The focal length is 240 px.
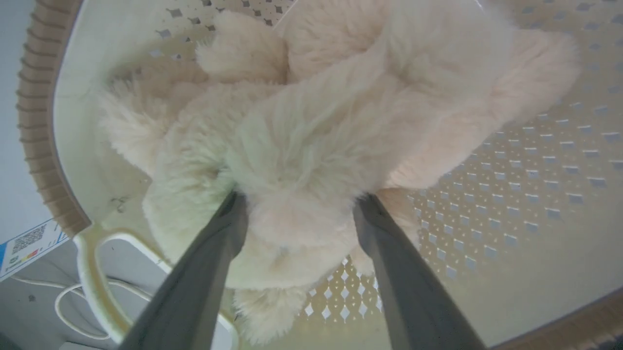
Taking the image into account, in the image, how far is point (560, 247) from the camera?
0.102 metres

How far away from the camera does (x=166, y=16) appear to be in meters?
0.129

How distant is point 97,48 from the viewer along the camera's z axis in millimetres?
111

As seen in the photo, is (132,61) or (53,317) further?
(53,317)

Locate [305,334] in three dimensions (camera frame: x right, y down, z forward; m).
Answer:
(-0.001, 0.108, 0.153)

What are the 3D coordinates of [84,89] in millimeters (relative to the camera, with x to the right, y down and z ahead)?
(-113, -41, 117)

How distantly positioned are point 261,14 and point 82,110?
13.8 centimetres

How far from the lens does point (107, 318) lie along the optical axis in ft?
0.367

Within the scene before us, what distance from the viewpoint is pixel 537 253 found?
4.25 inches

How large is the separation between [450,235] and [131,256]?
0.419 m

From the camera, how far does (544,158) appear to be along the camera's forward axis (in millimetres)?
138

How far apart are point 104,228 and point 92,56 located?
3.57 inches

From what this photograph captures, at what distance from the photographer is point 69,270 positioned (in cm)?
39.4

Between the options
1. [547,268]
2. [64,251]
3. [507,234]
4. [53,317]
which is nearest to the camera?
[547,268]

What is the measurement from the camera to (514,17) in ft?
0.510

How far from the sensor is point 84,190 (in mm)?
126

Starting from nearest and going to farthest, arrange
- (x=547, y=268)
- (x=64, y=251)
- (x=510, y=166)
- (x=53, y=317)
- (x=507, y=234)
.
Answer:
1. (x=547, y=268)
2. (x=507, y=234)
3. (x=510, y=166)
4. (x=64, y=251)
5. (x=53, y=317)

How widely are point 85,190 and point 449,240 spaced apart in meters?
0.214

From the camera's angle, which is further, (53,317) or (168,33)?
(53,317)

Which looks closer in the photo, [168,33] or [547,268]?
[547,268]

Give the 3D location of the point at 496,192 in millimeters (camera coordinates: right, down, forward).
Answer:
(122, 15, 149)

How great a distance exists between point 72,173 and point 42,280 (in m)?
0.535
